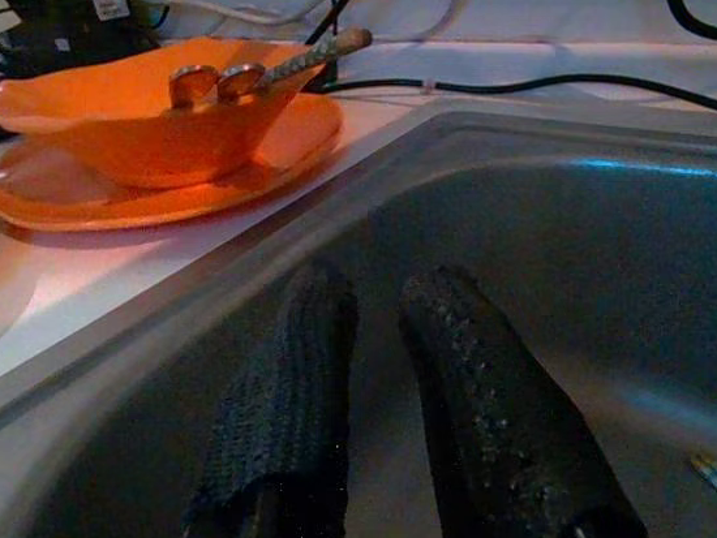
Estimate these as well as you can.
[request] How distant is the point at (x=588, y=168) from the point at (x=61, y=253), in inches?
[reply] approximately 11 inches
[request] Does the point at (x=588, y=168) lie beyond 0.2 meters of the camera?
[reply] yes
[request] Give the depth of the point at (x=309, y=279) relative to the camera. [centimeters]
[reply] approximately 9 centimeters
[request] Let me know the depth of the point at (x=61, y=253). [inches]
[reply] approximately 10 inches
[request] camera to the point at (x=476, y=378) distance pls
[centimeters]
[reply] approximately 7 centimeters
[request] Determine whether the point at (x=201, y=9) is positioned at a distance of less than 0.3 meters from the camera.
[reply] no
